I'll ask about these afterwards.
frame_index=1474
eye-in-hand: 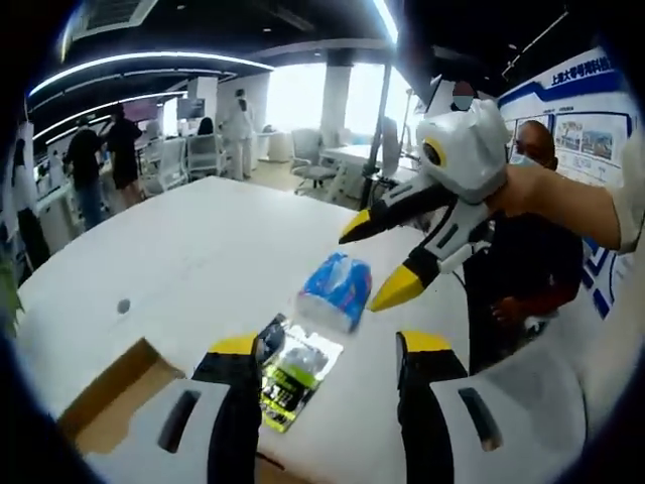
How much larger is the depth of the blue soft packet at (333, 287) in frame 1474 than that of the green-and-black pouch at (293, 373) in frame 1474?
About 8.1 centimetres.

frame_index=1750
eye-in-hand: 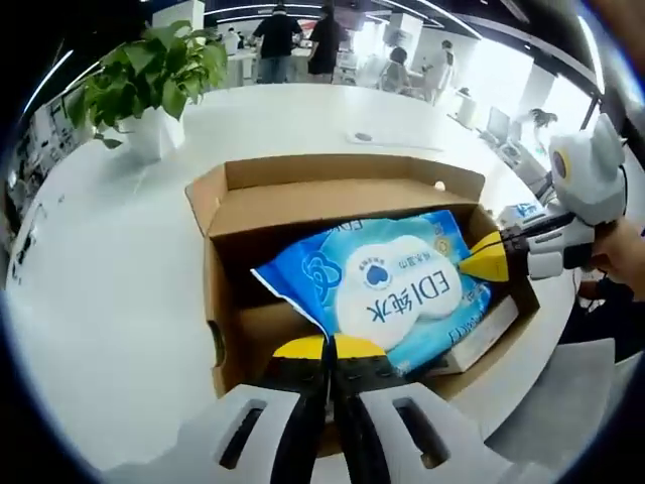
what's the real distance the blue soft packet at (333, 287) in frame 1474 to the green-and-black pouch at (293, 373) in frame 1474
About 14.3 centimetres.

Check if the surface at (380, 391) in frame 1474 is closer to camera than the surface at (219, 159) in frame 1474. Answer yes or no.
Yes.

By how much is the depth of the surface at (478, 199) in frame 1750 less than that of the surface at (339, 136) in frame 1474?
328.6 centimetres.

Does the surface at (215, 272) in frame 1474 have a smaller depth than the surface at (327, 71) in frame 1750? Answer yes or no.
Yes.

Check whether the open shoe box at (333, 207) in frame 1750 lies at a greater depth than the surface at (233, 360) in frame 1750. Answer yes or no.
Yes.

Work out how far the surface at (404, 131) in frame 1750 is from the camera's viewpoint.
About 53.2 centimetres.

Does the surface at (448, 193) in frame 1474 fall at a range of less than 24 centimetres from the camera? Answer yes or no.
Yes.

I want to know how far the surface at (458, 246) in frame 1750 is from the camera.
About 17.2 centimetres.

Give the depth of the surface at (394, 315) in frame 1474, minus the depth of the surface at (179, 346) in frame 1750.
19.9 centimetres.

